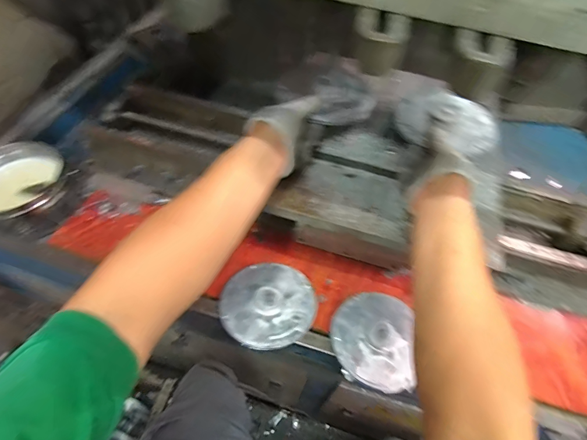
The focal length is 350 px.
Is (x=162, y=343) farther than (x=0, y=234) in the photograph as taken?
Yes

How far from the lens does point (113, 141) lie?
661 millimetres

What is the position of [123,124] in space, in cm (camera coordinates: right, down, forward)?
(-32.7, -18.6, 68.8)

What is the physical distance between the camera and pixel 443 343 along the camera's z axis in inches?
11.82

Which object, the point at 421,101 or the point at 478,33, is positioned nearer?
the point at 478,33

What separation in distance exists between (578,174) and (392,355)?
0.706 metres

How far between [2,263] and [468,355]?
769mm

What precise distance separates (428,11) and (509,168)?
0.714m

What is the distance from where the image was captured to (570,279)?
0.544m

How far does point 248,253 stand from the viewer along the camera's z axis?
1.983 ft

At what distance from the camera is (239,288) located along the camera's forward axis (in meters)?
0.537

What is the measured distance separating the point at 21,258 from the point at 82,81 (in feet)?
1.354

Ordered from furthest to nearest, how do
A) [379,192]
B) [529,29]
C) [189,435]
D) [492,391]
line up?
[189,435] → [379,192] → [492,391] → [529,29]

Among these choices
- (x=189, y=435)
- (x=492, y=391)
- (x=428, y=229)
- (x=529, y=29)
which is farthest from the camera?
(x=189, y=435)

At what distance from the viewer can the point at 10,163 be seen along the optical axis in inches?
25.45

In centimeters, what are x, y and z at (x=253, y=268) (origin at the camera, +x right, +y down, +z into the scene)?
(-6.3, 7.8, 56.5)

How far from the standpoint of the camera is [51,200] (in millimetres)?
601

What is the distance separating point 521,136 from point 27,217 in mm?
1083

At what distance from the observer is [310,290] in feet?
1.807

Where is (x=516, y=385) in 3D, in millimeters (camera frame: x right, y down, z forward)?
(171, 126, 260)

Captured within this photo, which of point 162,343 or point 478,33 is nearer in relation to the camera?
point 478,33

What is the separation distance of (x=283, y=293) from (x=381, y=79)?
0.421 m

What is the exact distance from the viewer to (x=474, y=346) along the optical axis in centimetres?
28.5
